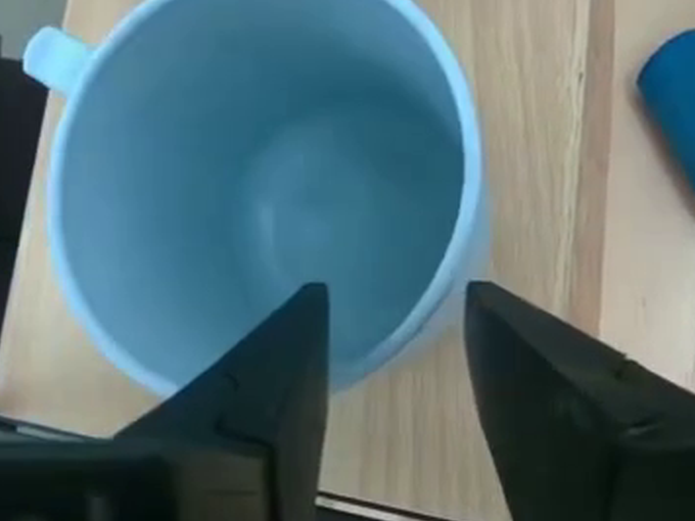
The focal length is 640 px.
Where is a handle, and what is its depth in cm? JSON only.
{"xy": [55, 53], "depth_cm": 15.0}
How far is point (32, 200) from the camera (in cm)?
23.9
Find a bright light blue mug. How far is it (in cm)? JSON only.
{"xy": [265, 165], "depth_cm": 18.0}
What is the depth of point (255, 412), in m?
0.063
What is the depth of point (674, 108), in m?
0.299
